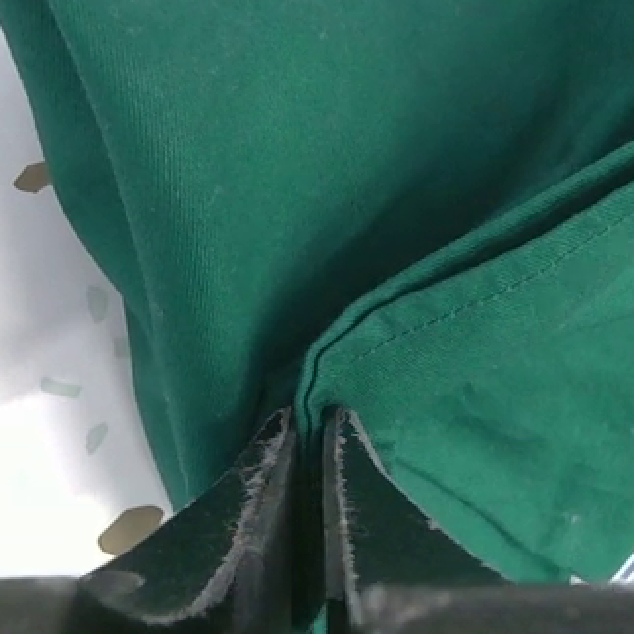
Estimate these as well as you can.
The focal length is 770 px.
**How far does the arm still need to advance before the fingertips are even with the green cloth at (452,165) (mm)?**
50 millimetres.

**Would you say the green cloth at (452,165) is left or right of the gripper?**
Right.

